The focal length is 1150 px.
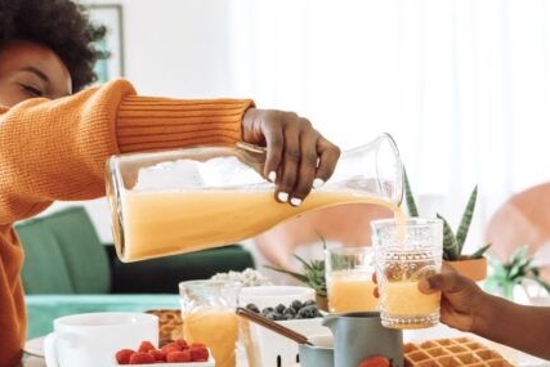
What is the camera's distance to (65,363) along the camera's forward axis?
4.98ft

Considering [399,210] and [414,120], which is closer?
[399,210]

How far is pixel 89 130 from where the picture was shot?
1.35 metres

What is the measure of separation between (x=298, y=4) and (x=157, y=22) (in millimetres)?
810

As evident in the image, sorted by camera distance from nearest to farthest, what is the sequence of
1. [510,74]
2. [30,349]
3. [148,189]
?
[148,189] < [30,349] < [510,74]

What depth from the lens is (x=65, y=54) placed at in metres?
2.48

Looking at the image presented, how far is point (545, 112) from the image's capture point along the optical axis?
253 inches

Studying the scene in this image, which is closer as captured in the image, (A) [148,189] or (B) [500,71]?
(A) [148,189]

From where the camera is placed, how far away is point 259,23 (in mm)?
6439

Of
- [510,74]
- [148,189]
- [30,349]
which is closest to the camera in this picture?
[148,189]

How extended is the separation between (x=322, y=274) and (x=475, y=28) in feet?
15.0

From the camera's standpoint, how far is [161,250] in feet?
4.45

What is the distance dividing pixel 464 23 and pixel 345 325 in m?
5.19

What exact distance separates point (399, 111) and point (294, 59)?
657 millimetres

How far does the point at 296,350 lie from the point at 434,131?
16.0ft

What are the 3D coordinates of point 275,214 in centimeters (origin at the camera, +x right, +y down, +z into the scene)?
(0, 4, 133)

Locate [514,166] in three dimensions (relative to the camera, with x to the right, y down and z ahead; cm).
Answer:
(131, -10, 641)

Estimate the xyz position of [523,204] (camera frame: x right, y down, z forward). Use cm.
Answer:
(133, 11, 626)

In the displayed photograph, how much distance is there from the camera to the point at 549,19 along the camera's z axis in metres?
6.44

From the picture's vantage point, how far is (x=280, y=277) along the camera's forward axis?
3.02 m

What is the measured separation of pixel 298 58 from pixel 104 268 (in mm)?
2028

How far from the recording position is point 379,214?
21.4 feet

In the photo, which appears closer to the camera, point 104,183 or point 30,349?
point 104,183
